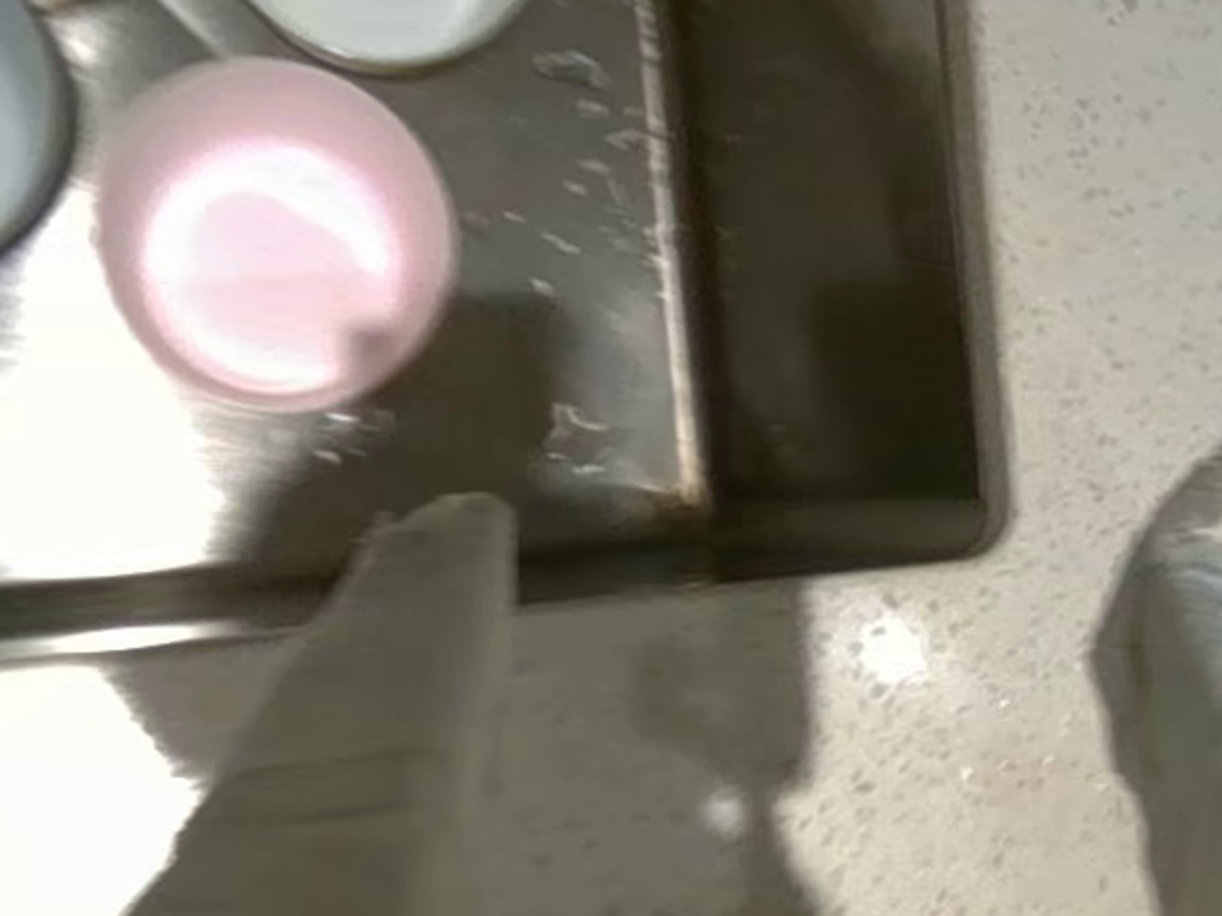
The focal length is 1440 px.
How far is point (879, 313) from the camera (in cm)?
43.7
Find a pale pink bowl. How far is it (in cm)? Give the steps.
Position in the image: (278, 251)
Edge pixels: (97, 234), (454, 234)
Size in the image = 454 - 97 = 357 px
Actual size ~ 12.9 cm
Distance from the camera = focal length * actual size / size in the image = 1440 * 12.9 / 357 = 52.0 cm
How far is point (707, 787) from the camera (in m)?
0.360
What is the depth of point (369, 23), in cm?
54.9
